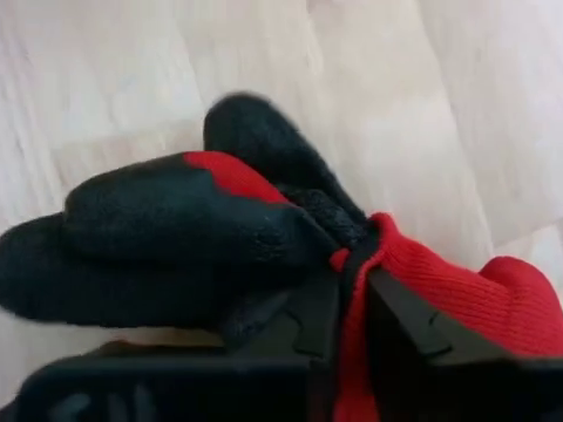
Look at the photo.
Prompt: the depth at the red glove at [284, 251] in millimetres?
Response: 96 millimeters.

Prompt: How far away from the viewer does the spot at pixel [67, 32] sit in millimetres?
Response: 119 millimeters.

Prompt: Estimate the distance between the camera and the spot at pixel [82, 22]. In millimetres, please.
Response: 120 millimeters.

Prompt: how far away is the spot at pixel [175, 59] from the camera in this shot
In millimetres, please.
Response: 125 millimeters.

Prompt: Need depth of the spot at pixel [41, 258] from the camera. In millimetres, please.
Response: 95 millimeters.

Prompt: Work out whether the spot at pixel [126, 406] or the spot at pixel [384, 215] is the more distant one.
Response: The spot at pixel [384, 215].

